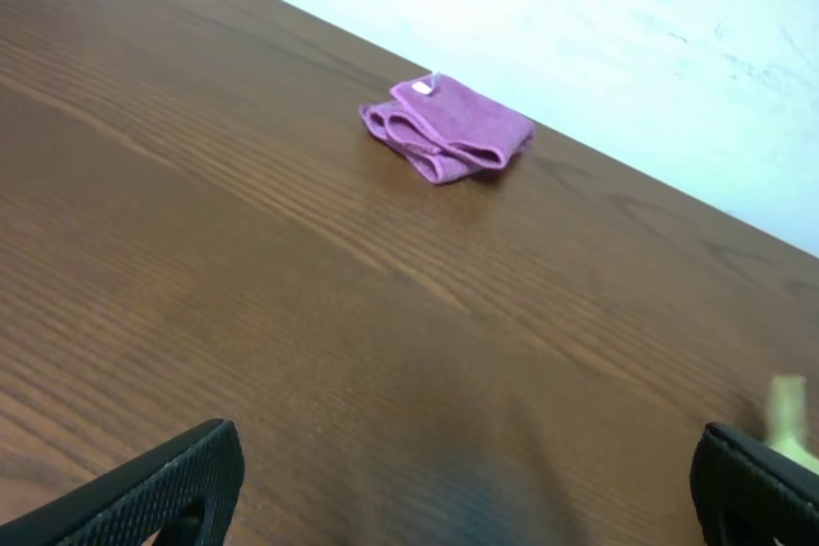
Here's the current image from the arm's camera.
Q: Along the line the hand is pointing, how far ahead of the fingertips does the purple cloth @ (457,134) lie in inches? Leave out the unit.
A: 14.4
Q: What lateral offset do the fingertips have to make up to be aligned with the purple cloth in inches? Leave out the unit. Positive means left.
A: 0.2
